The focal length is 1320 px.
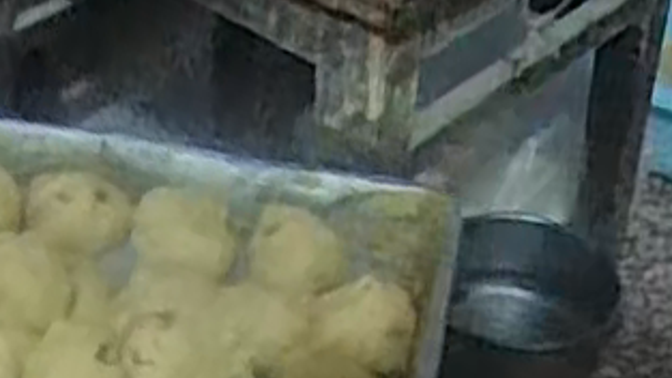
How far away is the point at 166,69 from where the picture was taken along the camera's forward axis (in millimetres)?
1216

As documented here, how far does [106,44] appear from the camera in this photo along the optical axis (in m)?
1.228

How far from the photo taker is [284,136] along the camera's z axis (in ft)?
4.059

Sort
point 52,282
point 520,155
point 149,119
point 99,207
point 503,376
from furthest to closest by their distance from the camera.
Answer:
point 149,119
point 520,155
point 503,376
point 99,207
point 52,282

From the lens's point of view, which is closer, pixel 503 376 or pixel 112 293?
pixel 112 293

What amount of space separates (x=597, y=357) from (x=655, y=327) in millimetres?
69

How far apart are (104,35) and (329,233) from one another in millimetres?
604

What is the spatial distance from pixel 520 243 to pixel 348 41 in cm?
42.3

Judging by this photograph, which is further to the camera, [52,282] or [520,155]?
[520,155]

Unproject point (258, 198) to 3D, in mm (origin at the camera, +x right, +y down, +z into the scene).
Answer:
(-42, 5, 711)

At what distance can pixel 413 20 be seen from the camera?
2.207 ft

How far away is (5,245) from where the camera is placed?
61.1 centimetres

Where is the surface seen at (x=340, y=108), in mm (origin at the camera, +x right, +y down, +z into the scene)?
(2, -43, 699)

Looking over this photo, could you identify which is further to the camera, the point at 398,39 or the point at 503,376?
the point at 503,376

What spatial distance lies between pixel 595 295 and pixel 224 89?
1.242 ft

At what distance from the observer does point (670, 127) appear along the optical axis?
1.180 meters

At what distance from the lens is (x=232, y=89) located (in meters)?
1.199

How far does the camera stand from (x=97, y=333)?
2.000 feet

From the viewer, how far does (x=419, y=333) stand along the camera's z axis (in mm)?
632

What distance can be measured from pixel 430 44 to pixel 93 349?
0.273 metres

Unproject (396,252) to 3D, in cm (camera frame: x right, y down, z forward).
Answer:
(3.2, 3.4, 71.2)

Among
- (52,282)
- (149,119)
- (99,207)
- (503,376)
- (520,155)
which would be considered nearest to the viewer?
(52,282)

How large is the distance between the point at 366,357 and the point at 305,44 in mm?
187
